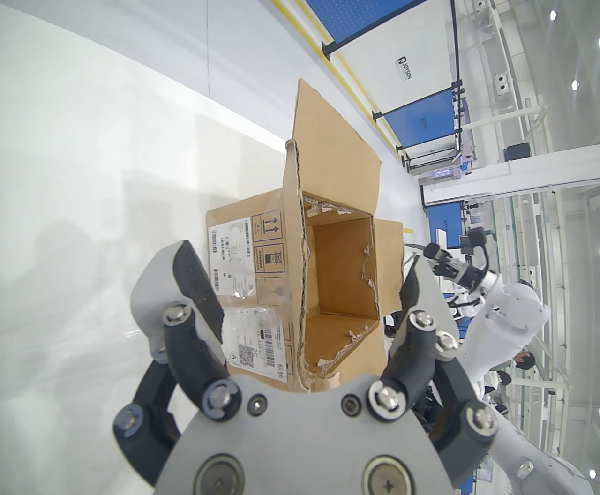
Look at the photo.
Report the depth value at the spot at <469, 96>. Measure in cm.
429 cm
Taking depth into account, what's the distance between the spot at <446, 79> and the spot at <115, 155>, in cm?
351 cm
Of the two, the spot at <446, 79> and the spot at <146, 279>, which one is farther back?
the spot at <446, 79>
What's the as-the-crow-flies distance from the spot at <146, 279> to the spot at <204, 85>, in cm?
130 cm
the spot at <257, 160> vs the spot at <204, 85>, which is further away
the spot at <204, 85>
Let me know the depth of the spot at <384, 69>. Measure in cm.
242 cm
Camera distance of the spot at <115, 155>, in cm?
25 cm
